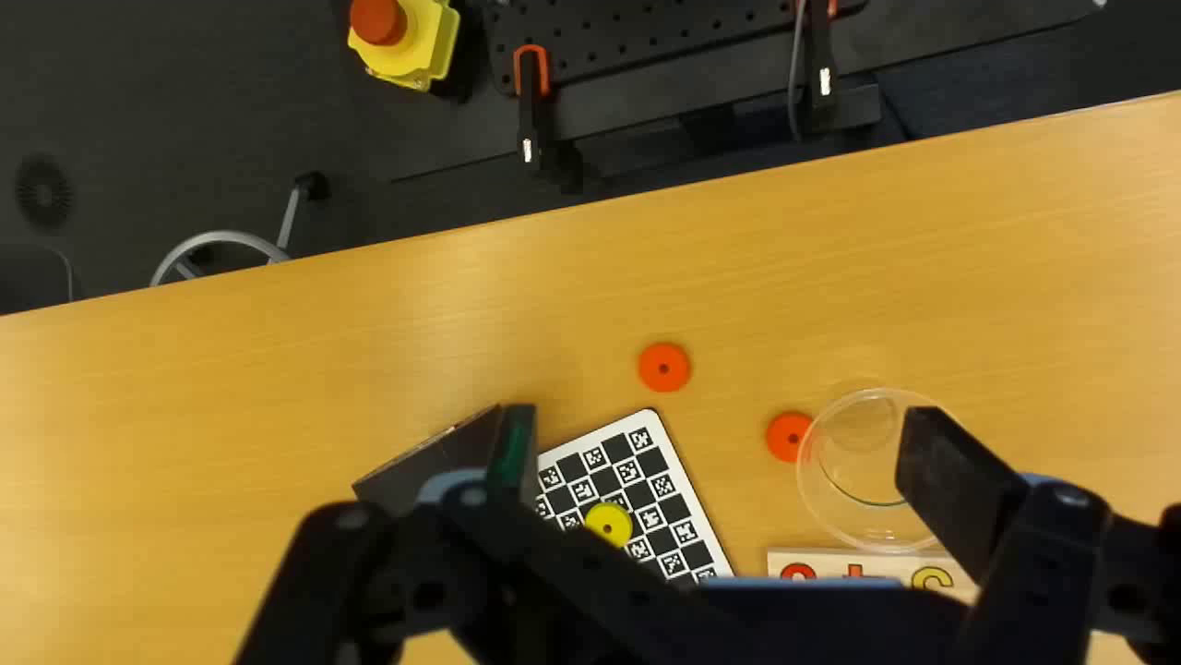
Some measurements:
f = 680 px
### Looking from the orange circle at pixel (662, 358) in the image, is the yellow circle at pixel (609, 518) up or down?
Down

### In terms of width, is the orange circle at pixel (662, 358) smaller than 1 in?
No

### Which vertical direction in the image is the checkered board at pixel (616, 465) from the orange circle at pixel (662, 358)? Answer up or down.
Down

